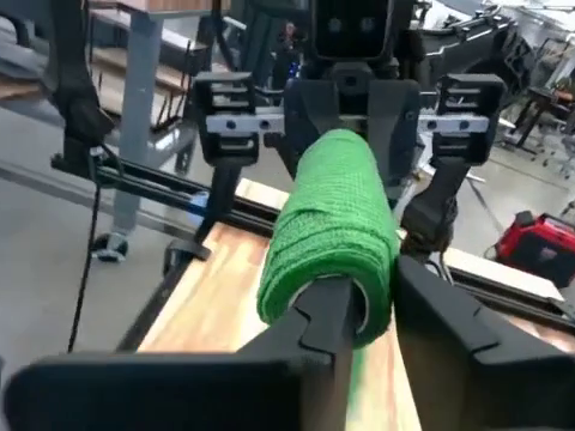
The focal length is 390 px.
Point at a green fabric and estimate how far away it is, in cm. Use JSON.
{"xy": [334, 238], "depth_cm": 9.4}
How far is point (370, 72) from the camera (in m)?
0.209
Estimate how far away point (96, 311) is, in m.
1.249
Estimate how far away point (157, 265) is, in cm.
150.1
